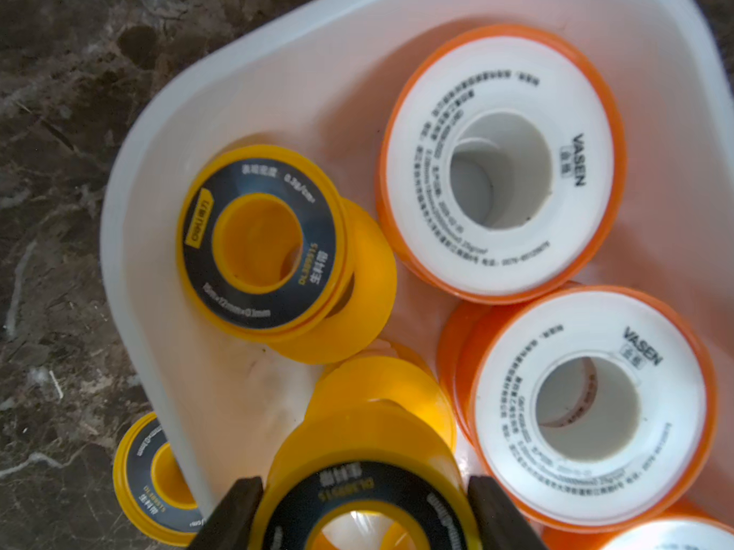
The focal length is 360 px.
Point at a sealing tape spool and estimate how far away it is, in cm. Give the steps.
Position in the image: (533, 142)
Edges: (390, 119), (616, 210)
Size in pixels = sqrt((616 - 390)^2 + (210 - 119)^2) = 244 px
Actual size: about 7.2 cm
Distance = focal length * actual size / size in pixels = 360 * 7.2 / 244 = 10.6 cm
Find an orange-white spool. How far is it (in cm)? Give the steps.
Position in the image: (593, 479)
Edges: (463, 429), (715, 387)
Size in pixels = sqrt((715 - 463)^2 + (429 - 387)^2) = 255 px
Actual size: about 7.5 cm
Distance = focal length * actual size / size in pixels = 360 * 7.5 / 255 = 10.6 cm
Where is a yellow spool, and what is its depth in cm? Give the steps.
Position in the image: (361, 459)
Edges: (259, 507), (468, 505)
Size in pixels = sqrt((468 - 259)^2 + (507 - 505)^2) = 209 px
Actual size: about 4.6 cm
Distance = focal length * actual size / size in pixels = 360 * 4.6 / 209 = 7.9 cm
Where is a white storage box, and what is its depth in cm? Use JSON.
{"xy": [300, 86], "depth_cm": 10.4}
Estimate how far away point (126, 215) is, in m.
0.09
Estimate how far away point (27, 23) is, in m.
0.15
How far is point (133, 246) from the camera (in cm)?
9.4
